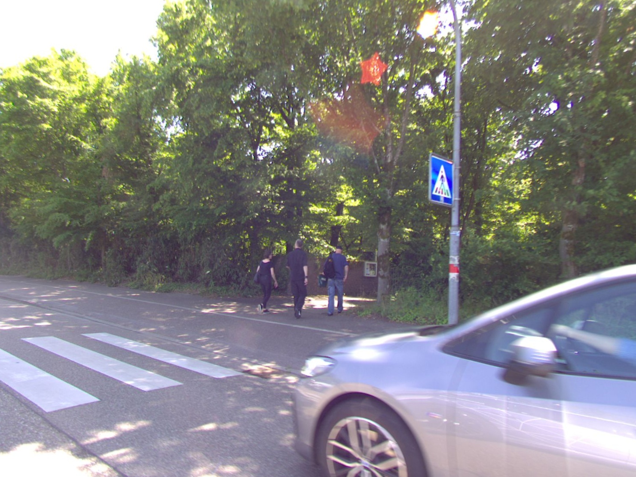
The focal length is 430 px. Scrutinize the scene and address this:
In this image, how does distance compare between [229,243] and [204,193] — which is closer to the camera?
[229,243]

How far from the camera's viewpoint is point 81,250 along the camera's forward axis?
2156cm

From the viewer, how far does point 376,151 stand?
11.9m

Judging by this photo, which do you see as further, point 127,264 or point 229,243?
point 127,264

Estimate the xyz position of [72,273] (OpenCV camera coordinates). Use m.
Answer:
(-12.72, 1.73, 21.42)

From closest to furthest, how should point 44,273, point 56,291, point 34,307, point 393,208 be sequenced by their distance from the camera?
1. point 393,208
2. point 34,307
3. point 56,291
4. point 44,273

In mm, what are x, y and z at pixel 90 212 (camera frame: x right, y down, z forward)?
(-11015, -1218, 20026)

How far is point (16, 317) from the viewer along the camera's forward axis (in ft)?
32.3

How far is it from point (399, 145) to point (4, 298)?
44.6ft

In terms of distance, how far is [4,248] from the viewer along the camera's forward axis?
1103 inches

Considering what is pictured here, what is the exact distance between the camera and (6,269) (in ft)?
84.2

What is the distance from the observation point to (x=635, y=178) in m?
8.38

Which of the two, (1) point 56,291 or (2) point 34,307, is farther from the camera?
(1) point 56,291

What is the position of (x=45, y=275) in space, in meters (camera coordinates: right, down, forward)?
(-14.88, 1.96, 22.47)

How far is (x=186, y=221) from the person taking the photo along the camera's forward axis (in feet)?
50.8

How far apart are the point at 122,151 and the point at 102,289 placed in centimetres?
580

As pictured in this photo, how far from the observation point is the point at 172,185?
52.6ft

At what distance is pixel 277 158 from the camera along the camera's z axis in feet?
51.3

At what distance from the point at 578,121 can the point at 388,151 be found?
4356 mm

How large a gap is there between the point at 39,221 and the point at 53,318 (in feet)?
43.3

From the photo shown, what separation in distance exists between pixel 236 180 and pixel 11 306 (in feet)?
27.1

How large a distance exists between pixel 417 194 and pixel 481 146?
1534cm

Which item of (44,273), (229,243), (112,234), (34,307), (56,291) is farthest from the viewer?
(44,273)
